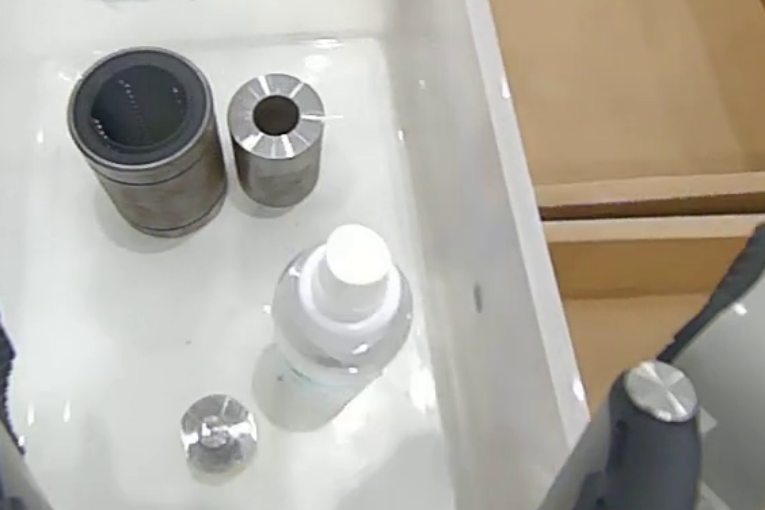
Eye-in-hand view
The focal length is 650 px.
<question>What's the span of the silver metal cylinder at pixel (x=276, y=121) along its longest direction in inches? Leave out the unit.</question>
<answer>2.3</answer>
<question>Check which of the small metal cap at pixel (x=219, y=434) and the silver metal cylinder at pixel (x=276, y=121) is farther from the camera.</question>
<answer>silver metal cylinder</answer>
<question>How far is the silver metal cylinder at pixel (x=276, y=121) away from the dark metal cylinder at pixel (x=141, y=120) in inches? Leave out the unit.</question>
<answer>2.2</answer>
